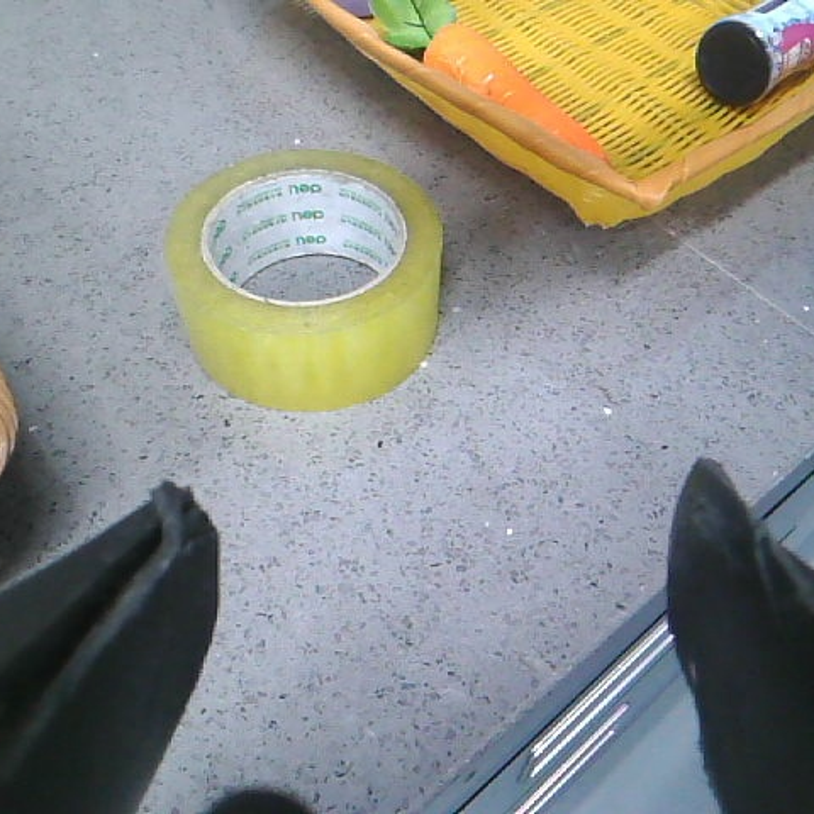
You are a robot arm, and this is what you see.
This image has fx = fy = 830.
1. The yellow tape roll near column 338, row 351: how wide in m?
0.101
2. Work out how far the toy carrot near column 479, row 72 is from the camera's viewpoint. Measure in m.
0.432
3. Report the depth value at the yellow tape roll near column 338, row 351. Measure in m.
0.315
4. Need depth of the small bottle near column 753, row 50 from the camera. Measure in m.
0.448
